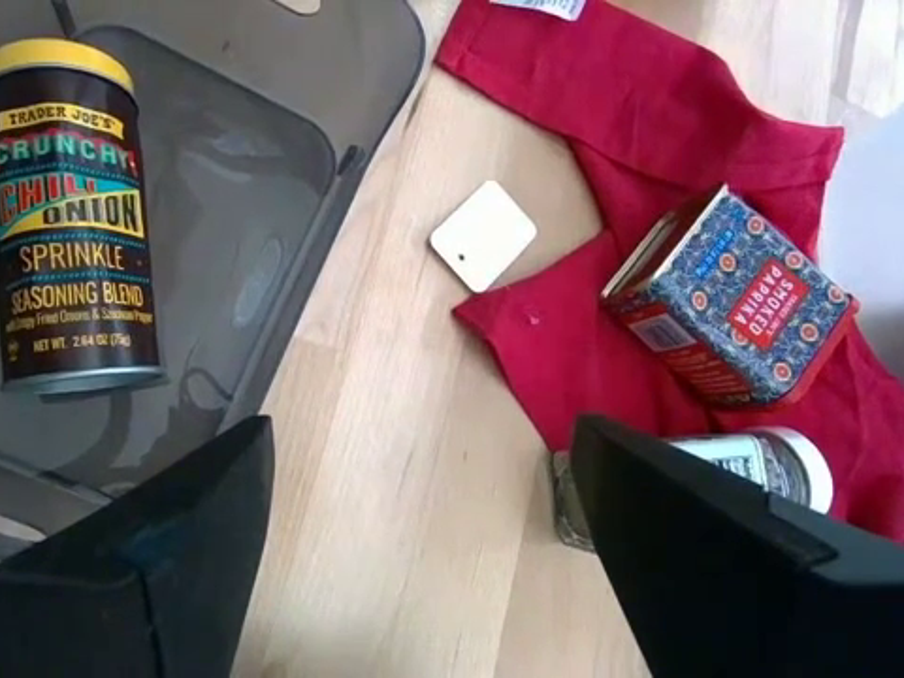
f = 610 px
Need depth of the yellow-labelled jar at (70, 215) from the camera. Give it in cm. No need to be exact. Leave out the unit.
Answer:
19
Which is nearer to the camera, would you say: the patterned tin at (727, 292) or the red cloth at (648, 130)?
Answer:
patterned tin
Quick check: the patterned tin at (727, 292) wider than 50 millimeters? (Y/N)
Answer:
Y
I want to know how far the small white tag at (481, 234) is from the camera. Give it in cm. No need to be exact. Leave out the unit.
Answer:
28
